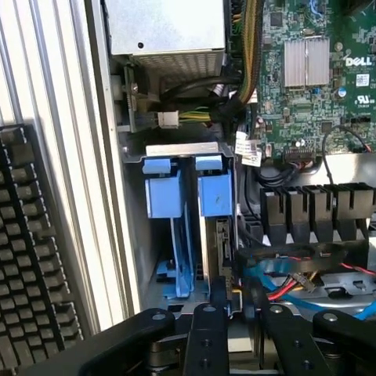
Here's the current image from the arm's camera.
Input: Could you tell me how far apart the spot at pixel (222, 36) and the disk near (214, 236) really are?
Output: ~0.124m.
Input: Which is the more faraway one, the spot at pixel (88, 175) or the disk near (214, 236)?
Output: The spot at pixel (88, 175).
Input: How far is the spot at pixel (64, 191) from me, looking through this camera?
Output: ~0.375m.
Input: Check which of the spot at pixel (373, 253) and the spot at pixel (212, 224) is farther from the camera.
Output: The spot at pixel (373, 253).
